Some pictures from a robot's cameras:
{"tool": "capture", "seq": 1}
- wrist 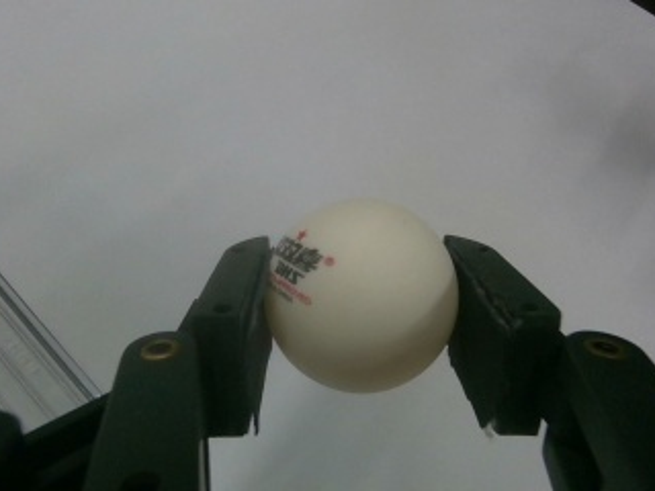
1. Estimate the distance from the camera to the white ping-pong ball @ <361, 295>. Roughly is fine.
7 cm
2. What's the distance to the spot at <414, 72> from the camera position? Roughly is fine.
32 cm
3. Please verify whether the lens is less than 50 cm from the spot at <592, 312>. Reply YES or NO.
YES
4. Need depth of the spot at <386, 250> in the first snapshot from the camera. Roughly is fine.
7 cm
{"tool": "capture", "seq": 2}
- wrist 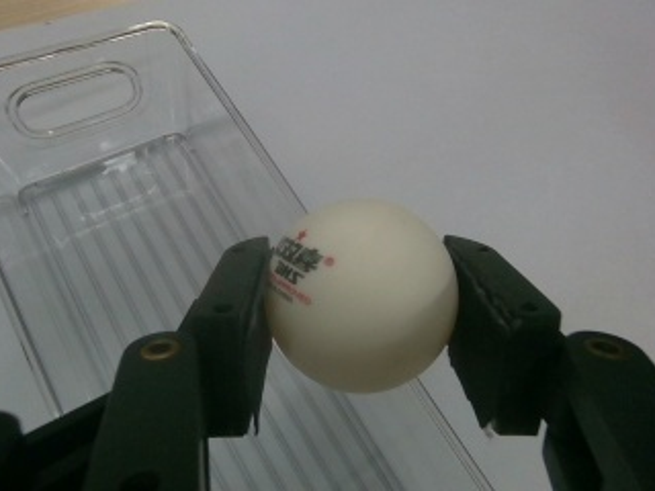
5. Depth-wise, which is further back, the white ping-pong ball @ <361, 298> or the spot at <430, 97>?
The spot at <430, 97>
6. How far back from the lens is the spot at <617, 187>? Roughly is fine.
31 cm
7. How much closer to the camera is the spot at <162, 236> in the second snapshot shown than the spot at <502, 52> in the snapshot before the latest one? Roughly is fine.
14 cm
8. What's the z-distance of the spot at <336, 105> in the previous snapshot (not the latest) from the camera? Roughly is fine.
29 cm
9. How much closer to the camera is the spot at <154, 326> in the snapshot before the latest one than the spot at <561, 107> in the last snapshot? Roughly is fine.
13 cm
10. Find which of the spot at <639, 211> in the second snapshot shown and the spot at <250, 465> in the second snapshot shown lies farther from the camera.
The spot at <639, 211> in the second snapshot shown
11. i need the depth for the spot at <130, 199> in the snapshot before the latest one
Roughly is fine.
22 cm
